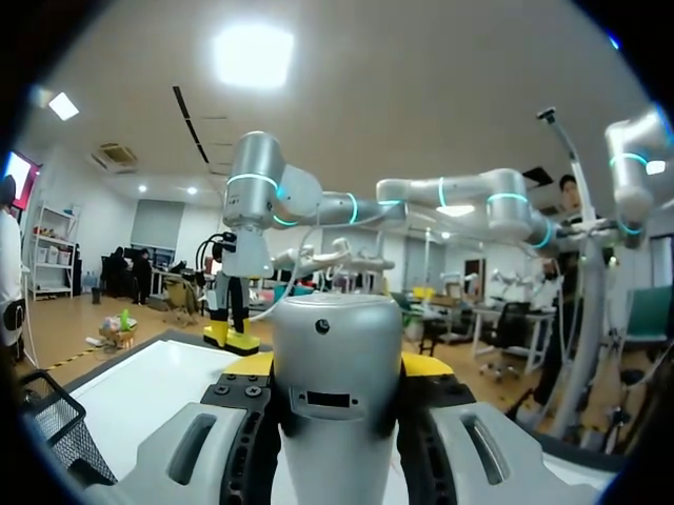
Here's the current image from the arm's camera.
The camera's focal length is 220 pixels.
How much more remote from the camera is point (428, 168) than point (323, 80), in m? 1.29 m.
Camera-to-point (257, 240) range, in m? 0.36 m.
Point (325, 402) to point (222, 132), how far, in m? 3.06 m.
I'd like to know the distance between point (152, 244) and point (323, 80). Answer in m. 5.02 m.
